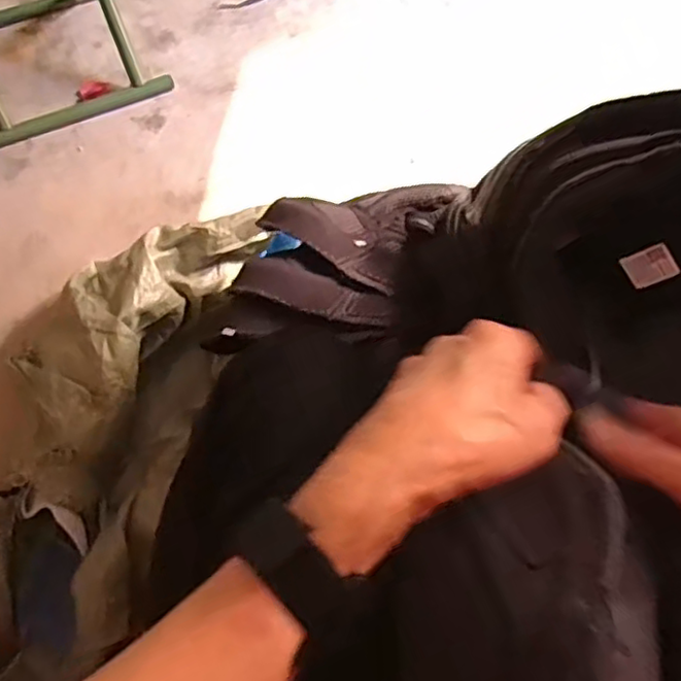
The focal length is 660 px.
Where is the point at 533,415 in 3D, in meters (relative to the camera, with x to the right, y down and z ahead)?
(0.076, 0.030, 0.267)

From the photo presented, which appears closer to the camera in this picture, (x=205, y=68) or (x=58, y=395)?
(x=58, y=395)

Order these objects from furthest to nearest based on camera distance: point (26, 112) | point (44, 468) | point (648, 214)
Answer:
point (26, 112) → point (44, 468) → point (648, 214)

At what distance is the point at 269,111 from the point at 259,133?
0.05 meters

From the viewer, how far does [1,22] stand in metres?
1.05

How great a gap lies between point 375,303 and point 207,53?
2.420 ft

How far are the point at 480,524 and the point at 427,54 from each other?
1.00m

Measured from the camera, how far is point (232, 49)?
1076 mm

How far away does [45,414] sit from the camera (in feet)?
2.31

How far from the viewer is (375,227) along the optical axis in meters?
0.54

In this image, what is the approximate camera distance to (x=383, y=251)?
0.55 meters

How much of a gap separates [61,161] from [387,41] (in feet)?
1.87

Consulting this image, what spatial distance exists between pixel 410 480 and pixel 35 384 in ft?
1.99

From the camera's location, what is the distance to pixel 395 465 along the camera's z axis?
23.8 cm

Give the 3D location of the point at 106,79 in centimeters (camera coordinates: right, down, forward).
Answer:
(-36.9, -41.1, 101.9)

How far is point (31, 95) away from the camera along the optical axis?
1.01 m

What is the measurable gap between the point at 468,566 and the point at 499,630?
2.7cm

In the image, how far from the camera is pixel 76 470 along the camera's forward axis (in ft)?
2.25

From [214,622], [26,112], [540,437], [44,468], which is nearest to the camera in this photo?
[214,622]

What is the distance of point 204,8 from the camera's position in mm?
1100

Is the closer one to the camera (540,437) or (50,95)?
(540,437)

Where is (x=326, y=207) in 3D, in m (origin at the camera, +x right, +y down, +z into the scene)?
(-0.011, -0.106, 0.521)

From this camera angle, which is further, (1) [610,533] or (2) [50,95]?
(2) [50,95]
